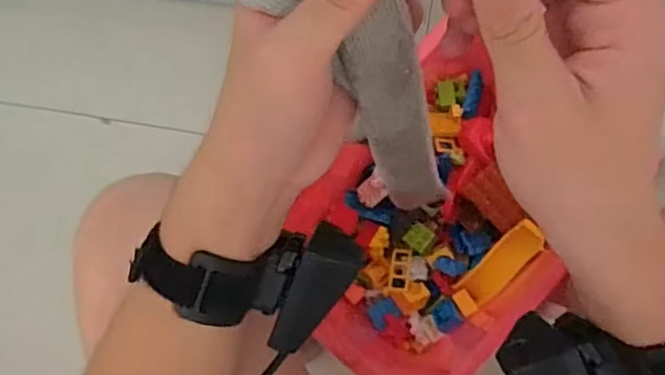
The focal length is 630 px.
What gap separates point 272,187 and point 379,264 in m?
0.56

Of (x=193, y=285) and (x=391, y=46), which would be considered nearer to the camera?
(x=391, y=46)

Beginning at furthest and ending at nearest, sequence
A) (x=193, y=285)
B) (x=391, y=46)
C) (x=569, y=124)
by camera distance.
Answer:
(x=193, y=285) → (x=391, y=46) → (x=569, y=124)

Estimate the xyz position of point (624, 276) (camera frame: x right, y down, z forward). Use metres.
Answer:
(0.113, 0.034, 0.241)

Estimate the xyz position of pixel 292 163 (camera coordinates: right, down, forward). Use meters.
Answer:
(-0.017, -0.010, 0.270)

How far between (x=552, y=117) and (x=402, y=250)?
616 mm

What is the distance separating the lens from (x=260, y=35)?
0.796ft

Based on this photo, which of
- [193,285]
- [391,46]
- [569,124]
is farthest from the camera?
[193,285]

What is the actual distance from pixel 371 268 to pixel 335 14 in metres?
0.62

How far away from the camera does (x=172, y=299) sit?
0.30m

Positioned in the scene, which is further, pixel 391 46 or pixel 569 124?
pixel 391 46

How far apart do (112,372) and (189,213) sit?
0.10m

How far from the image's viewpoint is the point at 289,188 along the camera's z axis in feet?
0.94

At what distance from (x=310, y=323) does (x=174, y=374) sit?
72 millimetres

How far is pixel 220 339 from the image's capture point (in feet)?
1.03

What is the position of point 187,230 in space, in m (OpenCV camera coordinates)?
(-0.066, 0.020, 0.286)

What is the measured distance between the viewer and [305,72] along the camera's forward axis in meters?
0.23

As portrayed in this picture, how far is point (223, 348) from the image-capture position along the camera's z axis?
0.32 metres

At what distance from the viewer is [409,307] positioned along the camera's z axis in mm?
791

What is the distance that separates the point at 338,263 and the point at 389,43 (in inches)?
4.50

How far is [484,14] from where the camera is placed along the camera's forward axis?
223 millimetres

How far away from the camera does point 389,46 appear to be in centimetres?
25.8
